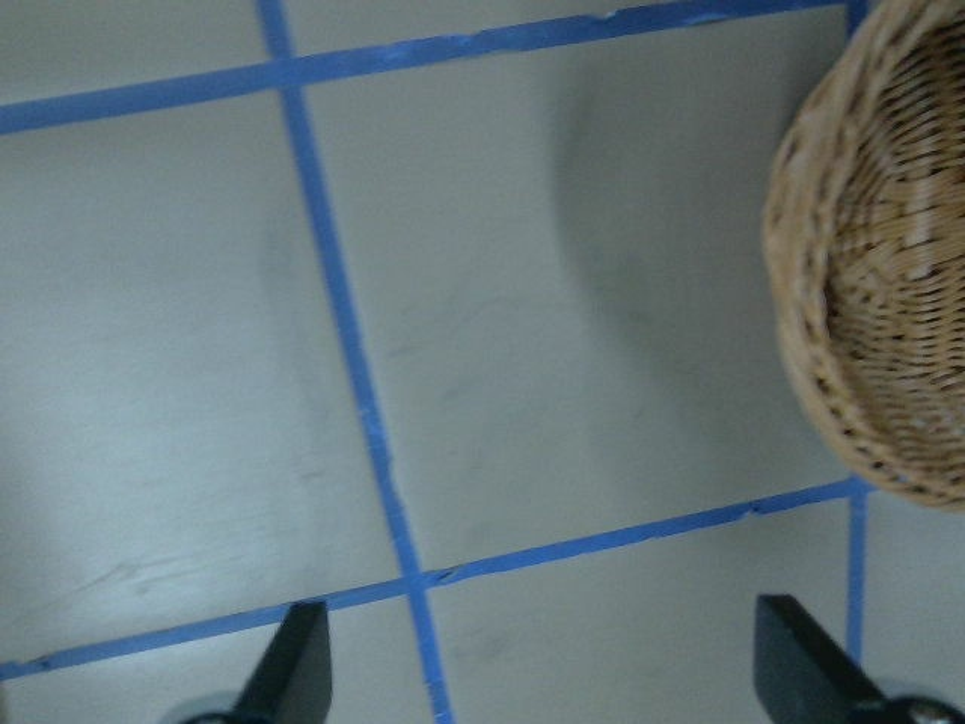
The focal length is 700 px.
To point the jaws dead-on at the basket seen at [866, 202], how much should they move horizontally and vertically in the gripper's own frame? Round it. Move 6 inches right and 4 inches up.
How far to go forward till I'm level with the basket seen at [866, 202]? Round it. About 6 inches, forward only.
